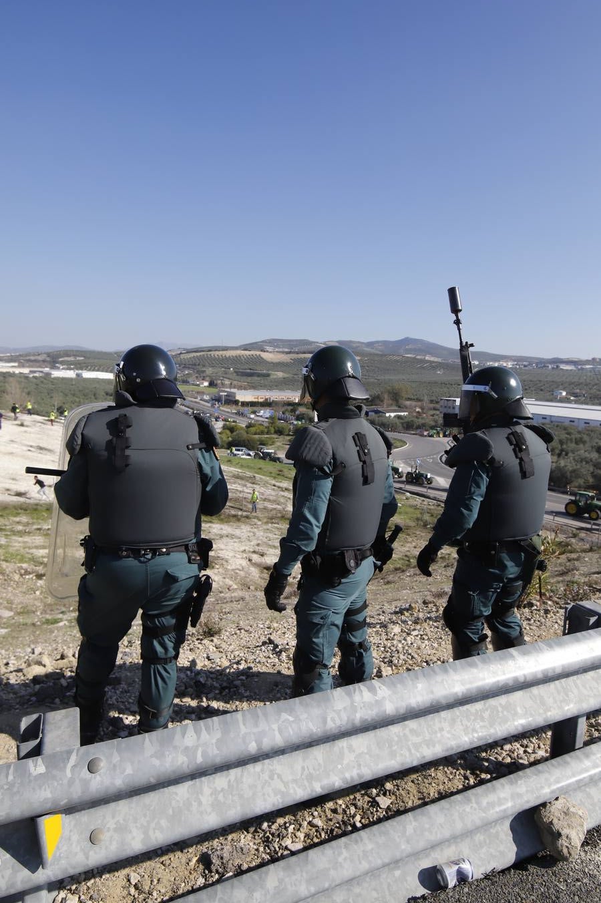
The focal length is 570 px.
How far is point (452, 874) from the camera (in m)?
1.827
